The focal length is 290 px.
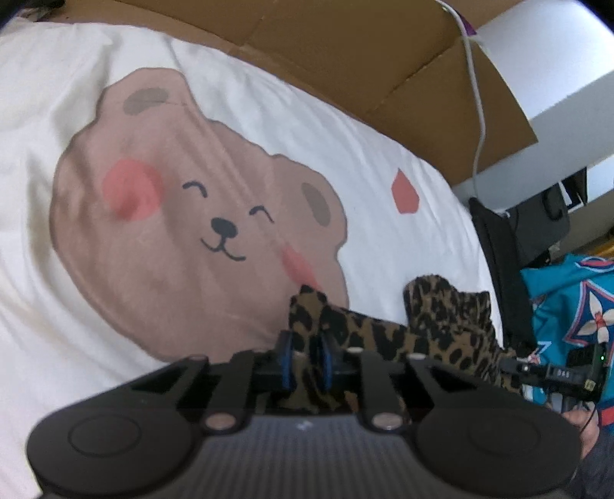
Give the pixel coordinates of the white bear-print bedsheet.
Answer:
[57, 288]

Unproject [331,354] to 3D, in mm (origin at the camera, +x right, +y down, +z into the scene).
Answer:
(9, 32, 102)

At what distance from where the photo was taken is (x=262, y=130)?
22.0 centimetres

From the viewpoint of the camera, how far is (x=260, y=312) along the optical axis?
158mm

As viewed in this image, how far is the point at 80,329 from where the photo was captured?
0.309 feet

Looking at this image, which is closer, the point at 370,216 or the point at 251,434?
the point at 251,434

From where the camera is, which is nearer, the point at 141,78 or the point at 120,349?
the point at 120,349

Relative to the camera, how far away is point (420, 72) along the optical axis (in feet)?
0.967

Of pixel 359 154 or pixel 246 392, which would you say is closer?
pixel 246 392

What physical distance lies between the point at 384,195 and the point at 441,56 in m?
0.227

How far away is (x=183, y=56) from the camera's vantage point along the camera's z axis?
7.77 inches

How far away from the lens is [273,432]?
0.055 metres

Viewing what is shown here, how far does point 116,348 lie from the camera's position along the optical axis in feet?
0.337

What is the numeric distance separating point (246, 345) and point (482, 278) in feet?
1.311

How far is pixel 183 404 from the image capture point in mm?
65

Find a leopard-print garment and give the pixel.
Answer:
(388, 338)

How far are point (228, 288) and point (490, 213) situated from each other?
55.3 centimetres

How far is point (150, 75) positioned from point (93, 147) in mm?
95

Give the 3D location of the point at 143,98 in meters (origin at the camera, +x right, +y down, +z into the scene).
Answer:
(-0.120, -0.126, 0.154)
